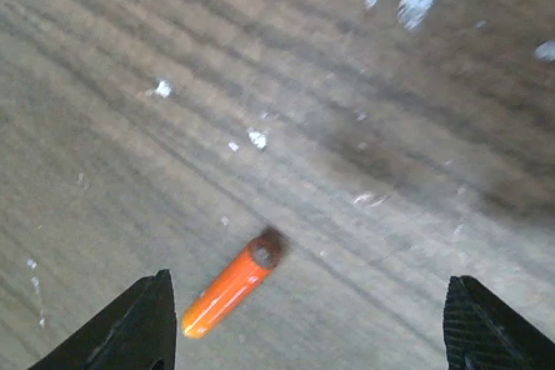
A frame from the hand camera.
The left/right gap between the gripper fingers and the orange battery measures 2.0 cm left.
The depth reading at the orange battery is 13.6 cm.
